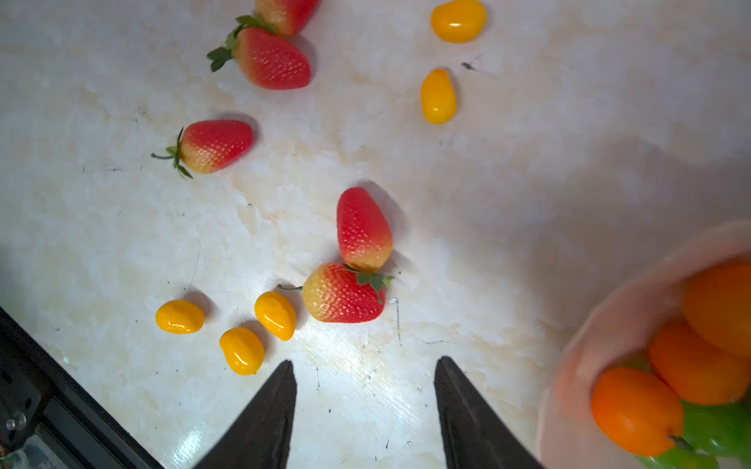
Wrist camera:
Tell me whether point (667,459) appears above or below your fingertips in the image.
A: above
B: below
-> B
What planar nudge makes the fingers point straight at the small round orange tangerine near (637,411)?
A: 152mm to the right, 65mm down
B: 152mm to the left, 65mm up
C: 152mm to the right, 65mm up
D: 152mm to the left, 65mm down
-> A
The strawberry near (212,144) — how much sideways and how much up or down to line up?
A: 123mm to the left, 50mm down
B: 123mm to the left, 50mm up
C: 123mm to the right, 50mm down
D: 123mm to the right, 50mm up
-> B
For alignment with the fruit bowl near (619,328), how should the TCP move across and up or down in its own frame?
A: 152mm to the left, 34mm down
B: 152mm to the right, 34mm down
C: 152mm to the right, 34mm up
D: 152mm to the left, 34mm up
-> B
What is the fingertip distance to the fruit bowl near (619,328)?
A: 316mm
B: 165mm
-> B
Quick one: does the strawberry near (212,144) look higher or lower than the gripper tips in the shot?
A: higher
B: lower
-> A
